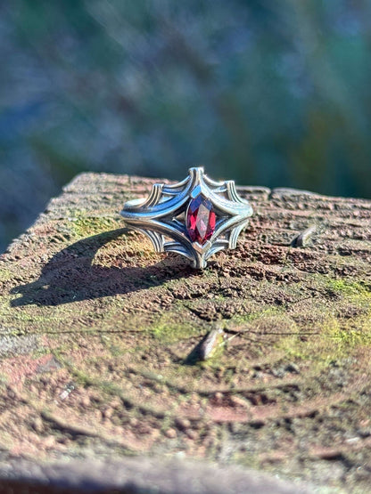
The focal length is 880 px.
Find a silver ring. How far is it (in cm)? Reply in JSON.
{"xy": [191, 216], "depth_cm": 13.8}
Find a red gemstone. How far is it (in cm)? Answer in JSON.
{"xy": [201, 220], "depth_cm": 13.7}
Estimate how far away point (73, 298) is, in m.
0.128
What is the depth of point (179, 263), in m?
0.139
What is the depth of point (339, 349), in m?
0.115
